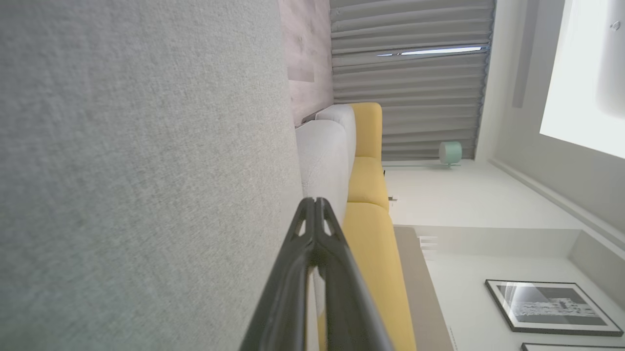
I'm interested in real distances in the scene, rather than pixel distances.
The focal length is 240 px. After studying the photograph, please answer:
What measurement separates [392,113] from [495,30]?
4.956ft

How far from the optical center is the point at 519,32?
271.7 centimetres

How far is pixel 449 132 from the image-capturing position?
11.129ft

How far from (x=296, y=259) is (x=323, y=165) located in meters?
0.745

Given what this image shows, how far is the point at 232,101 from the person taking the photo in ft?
0.660

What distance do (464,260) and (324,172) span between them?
5.777ft

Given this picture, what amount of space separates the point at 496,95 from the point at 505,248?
7.244ft

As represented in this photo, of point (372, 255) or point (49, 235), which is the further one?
point (372, 255)

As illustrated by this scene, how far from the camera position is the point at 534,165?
8.349 feet

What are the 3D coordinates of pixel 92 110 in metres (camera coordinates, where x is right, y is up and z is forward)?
(-0.096, 0.033, 0.099)

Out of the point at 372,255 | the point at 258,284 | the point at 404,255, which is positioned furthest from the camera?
the point at 404,255

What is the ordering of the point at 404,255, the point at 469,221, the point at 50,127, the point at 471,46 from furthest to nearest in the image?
the point at 471,46 > the point at 469,221 > the point at 404,255 > the point at 50,127

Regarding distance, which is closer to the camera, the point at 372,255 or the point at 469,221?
the point at 372,255

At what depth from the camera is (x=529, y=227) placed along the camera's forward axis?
5.935 feet

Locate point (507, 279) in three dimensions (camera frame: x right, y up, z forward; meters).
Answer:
(1.428, -0.686, 1.685)

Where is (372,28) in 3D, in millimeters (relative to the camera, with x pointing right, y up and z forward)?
(798, 2109, 3126)

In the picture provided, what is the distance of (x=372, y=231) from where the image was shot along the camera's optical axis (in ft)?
4.617

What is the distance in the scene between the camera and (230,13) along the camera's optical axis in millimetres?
204

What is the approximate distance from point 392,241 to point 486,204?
1.458 meters

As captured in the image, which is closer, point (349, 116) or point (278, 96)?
point (278, 96)

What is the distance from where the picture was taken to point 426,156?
3.580 meters

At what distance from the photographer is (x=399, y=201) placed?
2398 mm

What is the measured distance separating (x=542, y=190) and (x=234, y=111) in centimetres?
314.0
